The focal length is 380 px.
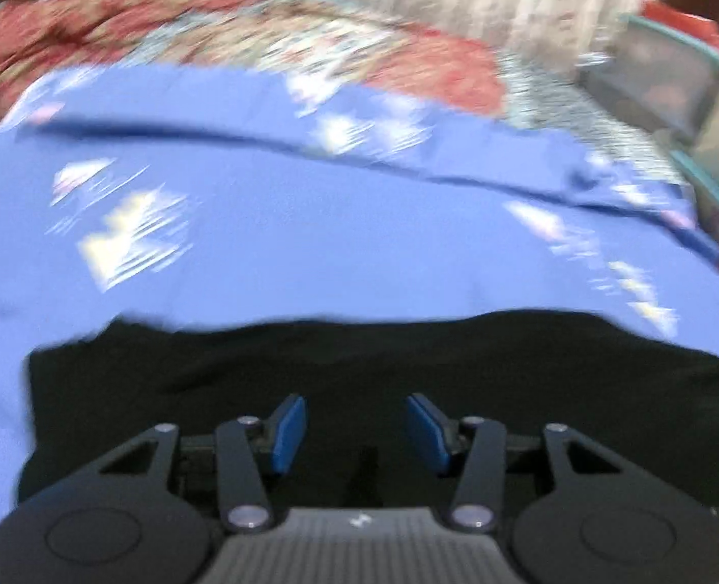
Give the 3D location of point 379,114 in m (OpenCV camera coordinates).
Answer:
(0.029, -0.261, 0.514)

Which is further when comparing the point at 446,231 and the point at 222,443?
the point at 446,231

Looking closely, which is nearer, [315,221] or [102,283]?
[102,283]

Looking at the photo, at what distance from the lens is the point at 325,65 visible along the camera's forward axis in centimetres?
51.7

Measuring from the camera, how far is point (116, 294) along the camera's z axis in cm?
24.4

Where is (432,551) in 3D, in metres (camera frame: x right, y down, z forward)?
(0.012, 0.041, 0.049)

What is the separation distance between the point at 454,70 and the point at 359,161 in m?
0.334

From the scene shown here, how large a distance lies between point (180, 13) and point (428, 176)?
0.624 metres

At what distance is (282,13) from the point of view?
2.479ft

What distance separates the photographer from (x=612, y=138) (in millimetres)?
682

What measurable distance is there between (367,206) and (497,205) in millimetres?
185

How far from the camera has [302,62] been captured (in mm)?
513

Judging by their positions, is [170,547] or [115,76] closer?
[170,547]

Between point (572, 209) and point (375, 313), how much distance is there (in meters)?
0.431

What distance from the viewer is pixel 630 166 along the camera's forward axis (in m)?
0.627

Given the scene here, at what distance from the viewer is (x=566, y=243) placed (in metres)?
0.444

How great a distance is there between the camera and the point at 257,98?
0.479 meters
